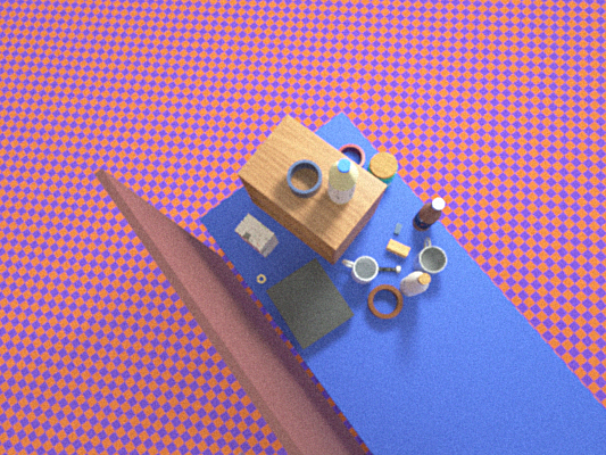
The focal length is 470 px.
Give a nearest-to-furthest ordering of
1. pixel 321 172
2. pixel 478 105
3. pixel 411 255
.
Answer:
pixel 321 172 < pixel 411 255 < pixel 478 105

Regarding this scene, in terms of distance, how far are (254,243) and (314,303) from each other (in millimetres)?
257

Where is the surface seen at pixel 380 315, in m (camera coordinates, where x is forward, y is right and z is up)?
(1.435, 0.232, -0.265)

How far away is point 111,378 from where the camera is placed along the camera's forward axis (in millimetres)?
2075

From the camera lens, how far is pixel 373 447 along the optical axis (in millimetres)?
1402

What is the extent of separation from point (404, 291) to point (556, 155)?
49.27 inches

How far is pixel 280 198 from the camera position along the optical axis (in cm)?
126.3

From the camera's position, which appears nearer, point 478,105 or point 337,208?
point 337,208

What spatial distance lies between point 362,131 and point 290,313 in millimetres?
1155

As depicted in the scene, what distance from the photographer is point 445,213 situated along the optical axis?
2175mm

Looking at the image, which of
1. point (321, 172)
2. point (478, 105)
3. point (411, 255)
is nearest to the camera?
point (321, 172)

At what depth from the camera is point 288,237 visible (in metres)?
1.547

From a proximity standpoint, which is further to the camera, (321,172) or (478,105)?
(478,105)

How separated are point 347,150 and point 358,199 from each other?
381 millimetres

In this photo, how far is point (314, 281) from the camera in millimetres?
1449

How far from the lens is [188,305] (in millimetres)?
919

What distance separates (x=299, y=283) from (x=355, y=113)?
3.759ft

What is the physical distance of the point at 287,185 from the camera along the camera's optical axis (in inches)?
49.99

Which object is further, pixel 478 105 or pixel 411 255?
pixel 478 105

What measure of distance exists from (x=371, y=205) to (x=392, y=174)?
228 millimetres

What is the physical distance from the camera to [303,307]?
1.434 m

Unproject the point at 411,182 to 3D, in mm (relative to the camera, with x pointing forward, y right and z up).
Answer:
(2212, 499, 208)

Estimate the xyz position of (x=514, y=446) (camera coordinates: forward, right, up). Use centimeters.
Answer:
(138.9, 60.8, -63.0)
